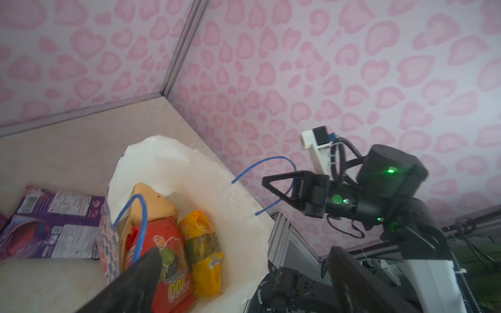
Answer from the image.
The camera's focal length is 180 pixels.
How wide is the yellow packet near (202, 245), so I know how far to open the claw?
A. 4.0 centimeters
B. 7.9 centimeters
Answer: B
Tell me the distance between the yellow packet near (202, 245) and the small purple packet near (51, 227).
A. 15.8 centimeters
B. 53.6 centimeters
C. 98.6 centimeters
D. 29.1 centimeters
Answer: D
